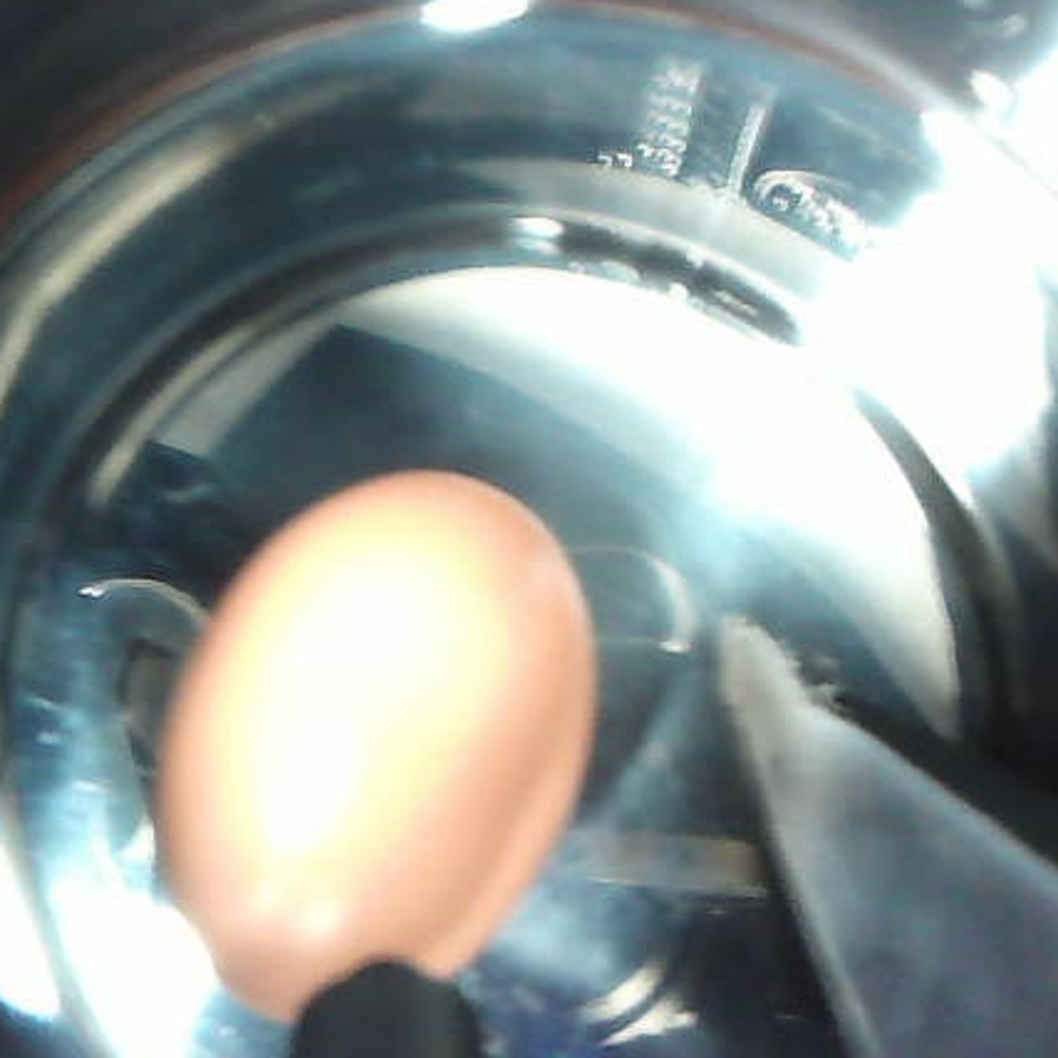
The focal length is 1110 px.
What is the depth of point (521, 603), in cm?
10.3
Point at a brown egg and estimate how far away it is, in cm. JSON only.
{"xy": [380, 734], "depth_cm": 9.5}
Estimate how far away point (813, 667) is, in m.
0.137
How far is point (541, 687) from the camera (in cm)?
10.2
